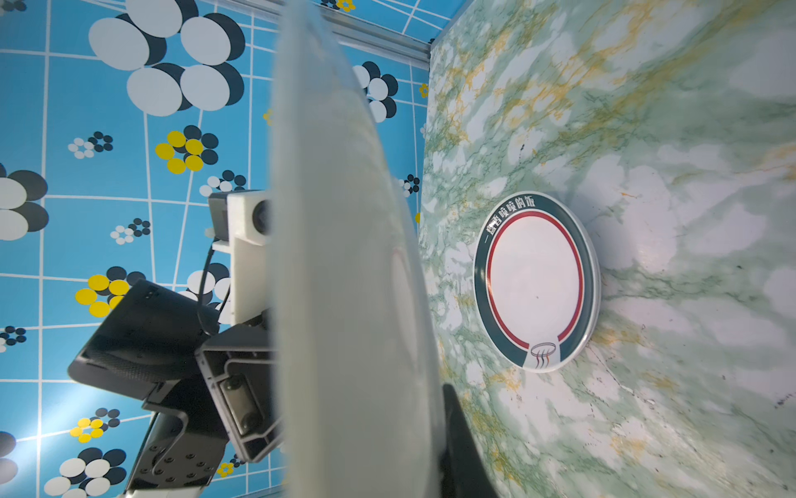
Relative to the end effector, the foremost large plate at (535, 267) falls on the right.
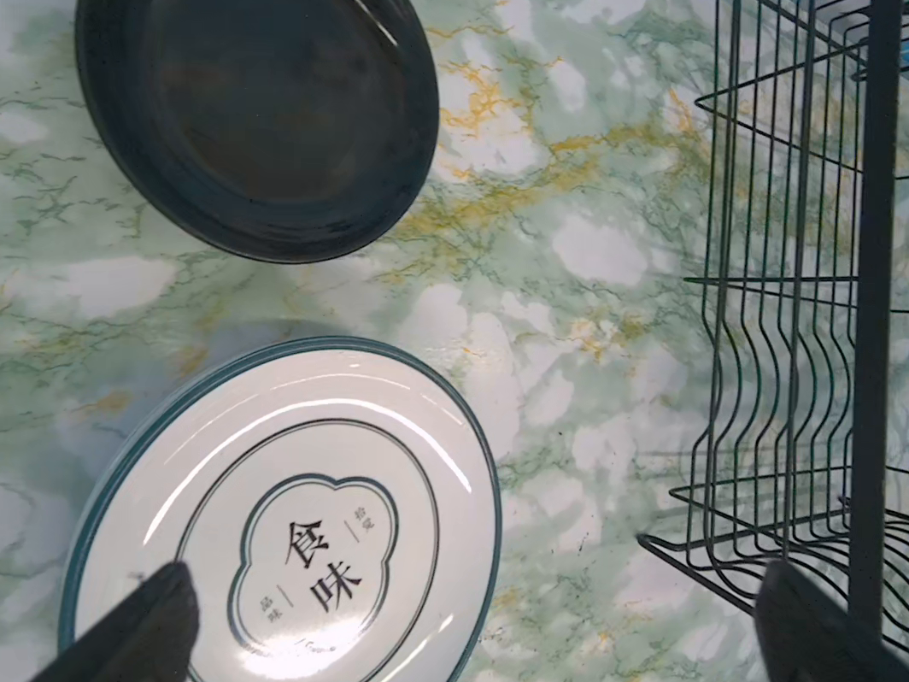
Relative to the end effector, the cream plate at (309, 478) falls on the left.
